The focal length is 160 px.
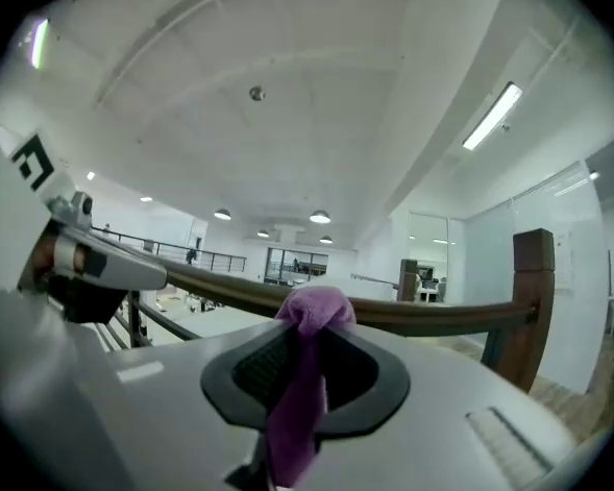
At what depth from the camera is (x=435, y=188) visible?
2490 millimetres

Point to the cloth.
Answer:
(311, 320)

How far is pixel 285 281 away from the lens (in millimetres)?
7915

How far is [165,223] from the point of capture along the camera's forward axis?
5.79 meters

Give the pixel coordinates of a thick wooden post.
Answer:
[532, 294]

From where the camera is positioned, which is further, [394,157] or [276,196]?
[276,196]

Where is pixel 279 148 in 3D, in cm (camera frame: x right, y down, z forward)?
(-62.1, -218.6, 317.0)

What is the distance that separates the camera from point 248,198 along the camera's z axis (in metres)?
5.69

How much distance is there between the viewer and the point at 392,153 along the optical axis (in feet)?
5.95

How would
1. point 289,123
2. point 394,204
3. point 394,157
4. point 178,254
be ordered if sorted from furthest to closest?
point 178,254 > point 289,123 > point 394,204 > point 394,157

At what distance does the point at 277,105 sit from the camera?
2103 millimetres

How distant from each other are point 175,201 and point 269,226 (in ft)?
14.01

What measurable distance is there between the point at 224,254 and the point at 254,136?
17.106 feet

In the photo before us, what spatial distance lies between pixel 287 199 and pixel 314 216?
2.25m

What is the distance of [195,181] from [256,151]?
258.3cm

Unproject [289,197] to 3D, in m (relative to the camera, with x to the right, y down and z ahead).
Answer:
(-0.616, -1.660, 5.257)

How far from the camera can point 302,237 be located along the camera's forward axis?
7.31 m

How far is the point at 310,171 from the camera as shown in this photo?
3.82 m

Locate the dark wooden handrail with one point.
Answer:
[422,315]

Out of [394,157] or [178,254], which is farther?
[178,254]
